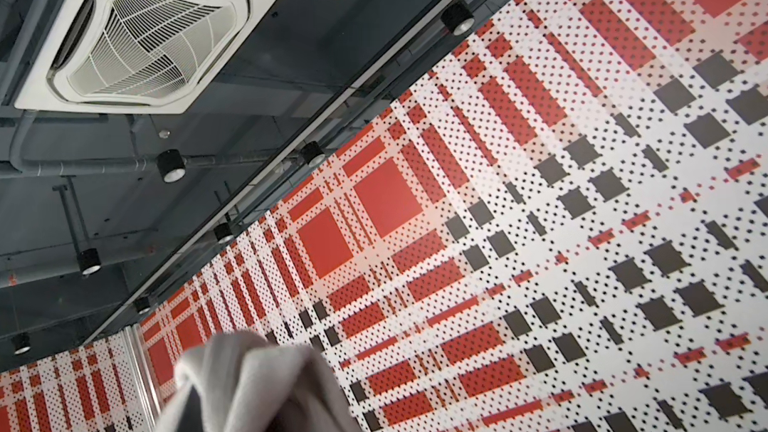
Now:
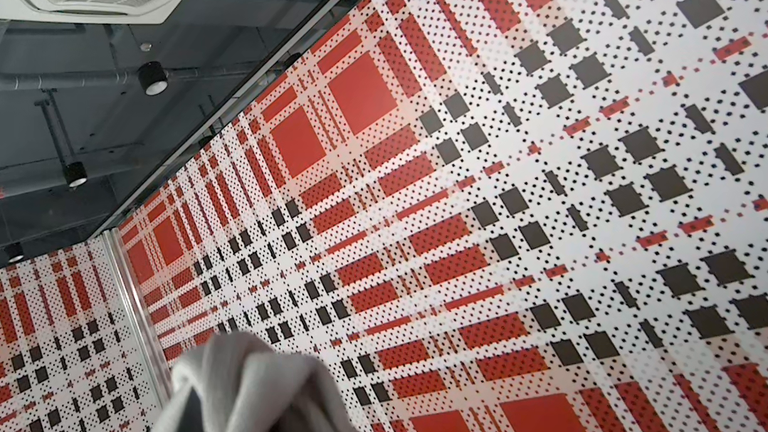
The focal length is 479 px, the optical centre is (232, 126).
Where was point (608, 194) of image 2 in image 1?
[640, 307]
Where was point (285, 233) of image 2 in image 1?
[313, 335]
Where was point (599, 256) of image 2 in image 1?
[638, 372]
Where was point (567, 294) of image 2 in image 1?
[609, 412]
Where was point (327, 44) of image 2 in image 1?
[351, 149]
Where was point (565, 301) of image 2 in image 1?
[608, 419]
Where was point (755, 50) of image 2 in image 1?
[765, 171]
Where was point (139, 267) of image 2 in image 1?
[160, 367]
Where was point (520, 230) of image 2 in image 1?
[554, 342]
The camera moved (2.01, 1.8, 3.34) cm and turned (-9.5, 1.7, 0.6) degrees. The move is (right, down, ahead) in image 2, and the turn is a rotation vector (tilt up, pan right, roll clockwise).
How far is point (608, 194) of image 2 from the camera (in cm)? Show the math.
Same point in image 1: (640, 307)
Lens distortion: small, but non-square pixels can throw off triangulation
Estimated depth ≈ 41.5 cm
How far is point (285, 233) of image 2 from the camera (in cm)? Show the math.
Same point in image 1: (313, 335)
Lens distortion: small, but non-square pixels can throw off triangulation
Estimated depth ≈ 67.9 cm
